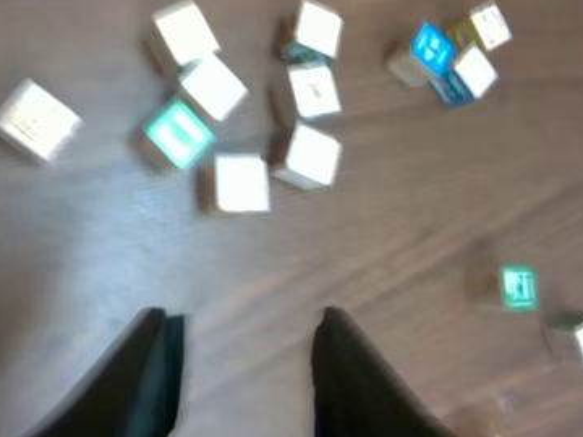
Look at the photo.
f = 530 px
### If a sideways scanning beam hits the white-sided cube at pixel <36, 122> after the green-faced cube at pixel <175, 133>, is it travelling toward the left or right?
left

### After img = np.fliplr(img), which side of the white-sided cube at pixel <36, 122> is the green-faced cube at pixel <175, 133> on, right or left?
left

### To extend this photo's scene beyond the blue-faced cube at pixel <420, 60>, continuing away from the gripper, should I add canvas on the left or right edge?
right

### With a dark bar growing down from the image's top, would the green-faced cube at pixel <175, 133> stay uncovered longer than the blue-faced cube at pixel <420, 60>?
yes

### If the blue-faced cube at pixel <420, 60> must end up exactly halfway across the photo, which way does it travel, left or right?
left

